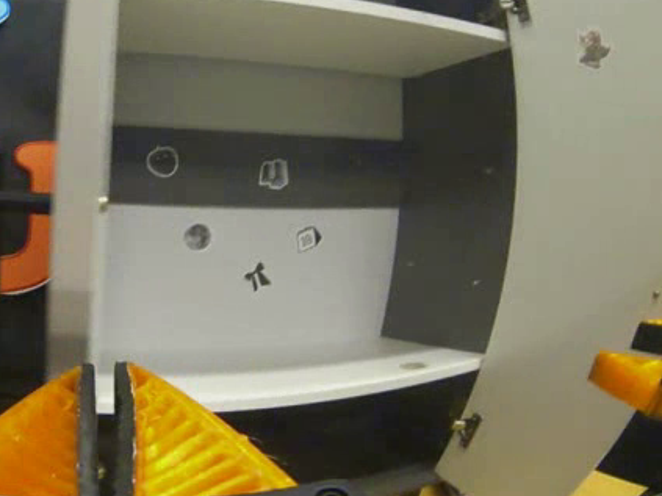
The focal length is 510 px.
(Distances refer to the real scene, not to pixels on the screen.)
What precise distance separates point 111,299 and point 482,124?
497mm

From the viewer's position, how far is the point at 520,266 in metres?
0.50

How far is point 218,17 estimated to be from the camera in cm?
35.6

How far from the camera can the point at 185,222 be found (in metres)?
0.58

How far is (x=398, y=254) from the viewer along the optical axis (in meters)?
0.72

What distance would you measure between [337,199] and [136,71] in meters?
0.31

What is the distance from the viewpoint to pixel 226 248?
1.990 feet

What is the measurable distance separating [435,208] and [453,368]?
233 millimetres

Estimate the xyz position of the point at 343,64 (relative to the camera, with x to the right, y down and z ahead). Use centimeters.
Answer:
(2.6, -24.5, 57.7)

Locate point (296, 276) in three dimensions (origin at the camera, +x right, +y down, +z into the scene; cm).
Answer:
(-4.4, 4.1, 65.8)

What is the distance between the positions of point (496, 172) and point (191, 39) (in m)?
0.36

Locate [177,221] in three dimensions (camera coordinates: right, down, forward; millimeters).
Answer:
(-181, -35, 574)

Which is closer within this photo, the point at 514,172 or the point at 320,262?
the point at 514,172

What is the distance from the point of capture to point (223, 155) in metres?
0.57

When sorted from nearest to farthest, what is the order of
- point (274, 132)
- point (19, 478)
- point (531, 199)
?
1. point (19, 478)
2. point (531, 199)
3. point (274, 132)

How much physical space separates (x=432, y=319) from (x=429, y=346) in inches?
1.54

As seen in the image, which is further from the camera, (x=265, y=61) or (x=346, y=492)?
(x=265, y=61)

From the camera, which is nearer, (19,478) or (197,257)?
(19,478)

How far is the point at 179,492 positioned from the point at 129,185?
515 mm

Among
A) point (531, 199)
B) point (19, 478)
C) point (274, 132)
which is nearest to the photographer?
point (19, 478)

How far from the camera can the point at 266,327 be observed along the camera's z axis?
0.66 meters

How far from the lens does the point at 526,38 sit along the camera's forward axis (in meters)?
0.44

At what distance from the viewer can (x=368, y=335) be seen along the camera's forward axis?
737mm
